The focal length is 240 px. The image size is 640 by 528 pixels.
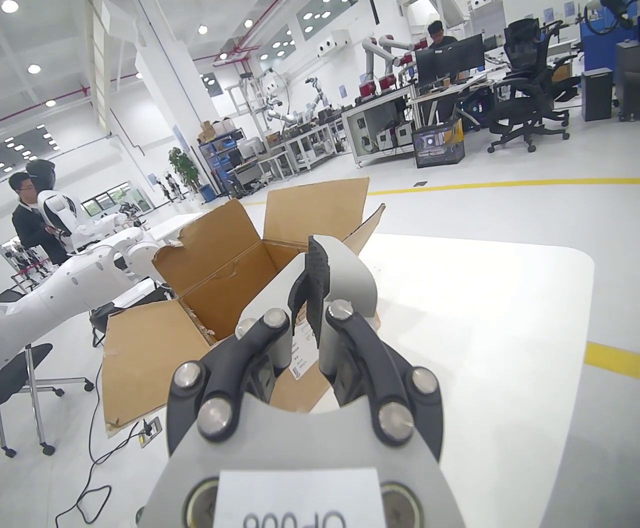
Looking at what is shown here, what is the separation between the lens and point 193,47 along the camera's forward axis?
18.475 feet

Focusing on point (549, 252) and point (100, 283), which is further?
point (100, 283)

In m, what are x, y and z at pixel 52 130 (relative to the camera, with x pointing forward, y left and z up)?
(5.452, 6.301, 3.150)

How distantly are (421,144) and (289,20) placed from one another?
580.3 cm

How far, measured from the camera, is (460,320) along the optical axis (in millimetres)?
385

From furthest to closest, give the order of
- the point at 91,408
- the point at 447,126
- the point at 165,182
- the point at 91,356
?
the point at 165,182 > the point at 447,126 > the point at 91,356 > the point at 91,408

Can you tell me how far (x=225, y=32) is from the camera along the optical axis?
563.3 centimetres

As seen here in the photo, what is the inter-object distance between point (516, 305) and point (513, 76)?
10.666 ft

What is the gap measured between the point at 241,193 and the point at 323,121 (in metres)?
2.43

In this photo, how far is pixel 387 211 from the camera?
2243 millimetres

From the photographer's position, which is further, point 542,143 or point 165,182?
point 165,182

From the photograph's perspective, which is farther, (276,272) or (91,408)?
(91,408)

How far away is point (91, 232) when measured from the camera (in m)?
1.66

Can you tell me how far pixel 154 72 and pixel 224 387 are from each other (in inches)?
270.96

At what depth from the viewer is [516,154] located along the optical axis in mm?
2196

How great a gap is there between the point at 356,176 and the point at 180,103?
444.5cm

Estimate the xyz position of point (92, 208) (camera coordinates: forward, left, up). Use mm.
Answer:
(5964, 5546, 1253)

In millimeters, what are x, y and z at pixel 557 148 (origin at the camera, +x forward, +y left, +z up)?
(1982, -2277, 997)

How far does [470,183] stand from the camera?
208.6cm

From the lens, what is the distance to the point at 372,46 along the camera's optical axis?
3.17m

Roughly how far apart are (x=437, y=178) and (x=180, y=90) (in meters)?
5.68

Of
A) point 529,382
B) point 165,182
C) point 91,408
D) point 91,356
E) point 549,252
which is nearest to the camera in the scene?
point 529,382

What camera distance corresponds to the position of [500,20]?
4141 mm
